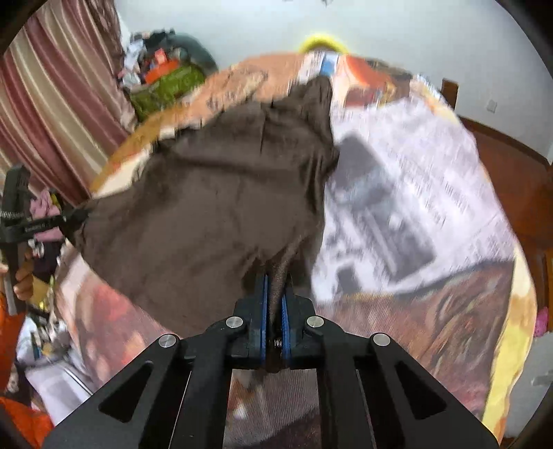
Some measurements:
How far is the point at column 237, row 65 from me, looking through this camera, in m?
Answer: 0.626
Can you tell how far the point at column 417, row 146 is from the camera, in m?
Answer: 0.184
Give me the depth of the point at column 276, row 270. Give it in m.
Answer: 0.120
Work out which of the point at column 260, row 363 and the point at column 261, row 247 is closer to the camera.
Answer: point at column 260, row 363
